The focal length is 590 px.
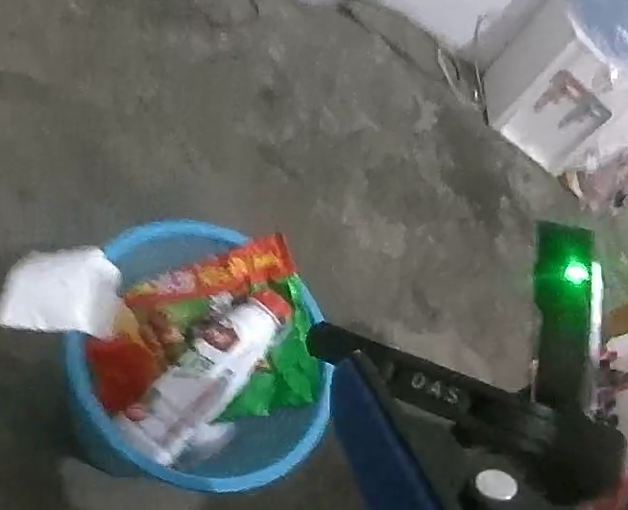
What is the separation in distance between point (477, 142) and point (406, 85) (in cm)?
21.9

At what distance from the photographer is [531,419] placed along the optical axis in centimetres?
22.1

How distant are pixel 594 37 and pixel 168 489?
1305 mm

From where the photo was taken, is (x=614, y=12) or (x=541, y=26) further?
(x=541, y=26)

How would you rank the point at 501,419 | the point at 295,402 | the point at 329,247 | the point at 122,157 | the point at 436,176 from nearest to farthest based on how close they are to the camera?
the point at 501,419 → the point at 295,402 → the point at 122,157 → the point at 329,247 → the point at 436,176

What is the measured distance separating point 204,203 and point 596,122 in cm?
106.6

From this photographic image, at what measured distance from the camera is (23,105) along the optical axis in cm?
75.7

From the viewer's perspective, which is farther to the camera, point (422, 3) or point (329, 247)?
point (422, 3)

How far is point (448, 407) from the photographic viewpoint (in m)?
0.231

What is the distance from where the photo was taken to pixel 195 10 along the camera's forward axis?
1068mm

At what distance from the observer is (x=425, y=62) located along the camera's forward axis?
144.1 centimetres

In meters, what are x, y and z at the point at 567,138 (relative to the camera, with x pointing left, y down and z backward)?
(-0.675, -0.280, -1.423)

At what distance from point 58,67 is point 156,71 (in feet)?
0.554

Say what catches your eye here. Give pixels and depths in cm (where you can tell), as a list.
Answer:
- white bottle (212,371): 48.7 cm
- dispenser (572,73): 128.3 cm
- white tissue (54,289)
- blue plastic basket (111,443): 41.6 cm

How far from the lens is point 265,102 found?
1.024 m

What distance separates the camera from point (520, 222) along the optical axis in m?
1.290

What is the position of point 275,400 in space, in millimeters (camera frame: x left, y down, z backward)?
(33, 138, -551)

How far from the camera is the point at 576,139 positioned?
1.417 m
